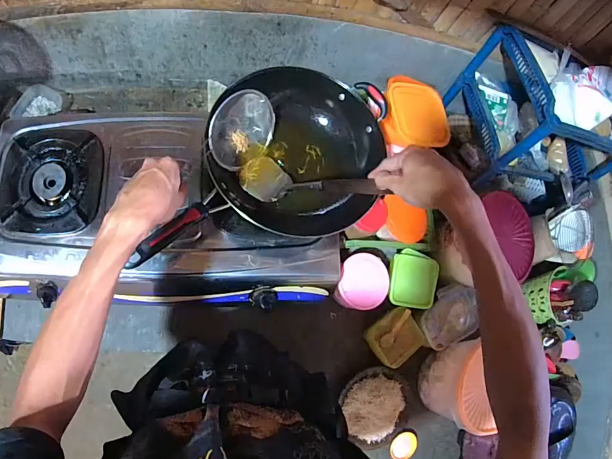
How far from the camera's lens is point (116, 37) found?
63.6cm

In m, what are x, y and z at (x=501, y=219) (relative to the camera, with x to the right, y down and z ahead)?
(0.447, -0.025, 0.797)

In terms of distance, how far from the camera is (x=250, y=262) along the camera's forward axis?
0.69m

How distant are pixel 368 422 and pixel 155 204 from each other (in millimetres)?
658

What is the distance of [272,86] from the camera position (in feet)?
2.17

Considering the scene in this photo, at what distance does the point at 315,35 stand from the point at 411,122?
265mm

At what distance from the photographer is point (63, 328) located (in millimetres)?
319

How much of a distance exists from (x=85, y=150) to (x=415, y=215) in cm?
69.1

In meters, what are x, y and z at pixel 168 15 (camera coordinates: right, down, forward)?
(-0.232, -0.402, 0.609)

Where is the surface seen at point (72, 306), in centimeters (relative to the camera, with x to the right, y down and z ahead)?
(-22.9, 7.8, 33.1)

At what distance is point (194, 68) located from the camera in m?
0.78

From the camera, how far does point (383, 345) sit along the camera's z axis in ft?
2.63

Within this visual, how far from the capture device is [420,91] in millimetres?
814

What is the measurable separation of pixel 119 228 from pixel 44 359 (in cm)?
15.7

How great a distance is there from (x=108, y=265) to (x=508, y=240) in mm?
795

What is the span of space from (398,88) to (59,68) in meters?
0.75

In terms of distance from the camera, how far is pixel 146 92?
828mm

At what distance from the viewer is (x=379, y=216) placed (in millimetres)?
830
